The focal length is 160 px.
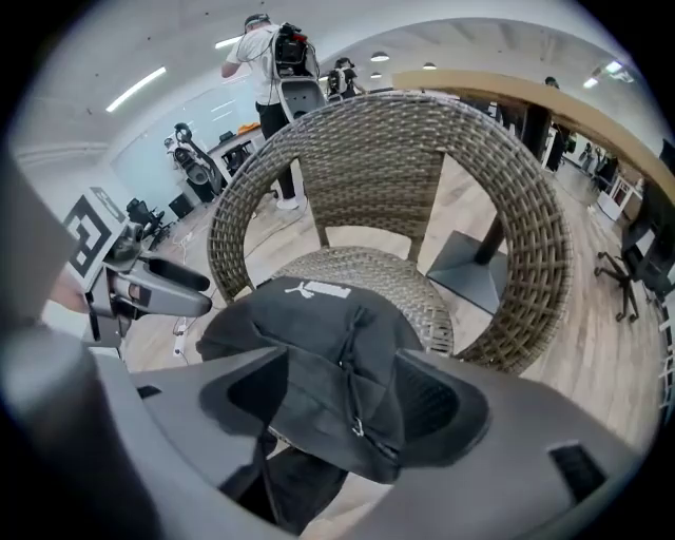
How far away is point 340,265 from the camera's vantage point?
36.8 cm

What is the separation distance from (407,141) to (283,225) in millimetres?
1207

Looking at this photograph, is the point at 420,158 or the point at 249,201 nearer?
the point at 420,158

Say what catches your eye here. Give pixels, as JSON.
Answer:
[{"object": "small metal ring", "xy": [359, 426]}]

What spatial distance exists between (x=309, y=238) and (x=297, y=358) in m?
0.968

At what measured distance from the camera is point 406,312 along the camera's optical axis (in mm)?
266

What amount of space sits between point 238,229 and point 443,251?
34.56 inches

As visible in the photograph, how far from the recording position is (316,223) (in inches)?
14.59

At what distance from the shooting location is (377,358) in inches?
6.13

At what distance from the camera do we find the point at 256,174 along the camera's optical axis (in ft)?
0.919

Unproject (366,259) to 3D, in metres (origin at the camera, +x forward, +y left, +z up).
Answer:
(0.362, -0.061, 0.024)

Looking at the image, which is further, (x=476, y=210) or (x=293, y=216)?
(x=293, y=216)

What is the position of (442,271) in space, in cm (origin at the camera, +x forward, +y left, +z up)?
(67.6, -48.4, -0.6)

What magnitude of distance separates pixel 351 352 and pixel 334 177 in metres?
0.309

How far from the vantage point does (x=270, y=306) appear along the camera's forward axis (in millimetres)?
213

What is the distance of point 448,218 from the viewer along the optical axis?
0.880m

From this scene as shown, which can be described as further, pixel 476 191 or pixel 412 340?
pixel 476 191

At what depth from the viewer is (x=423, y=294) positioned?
0.914 feet
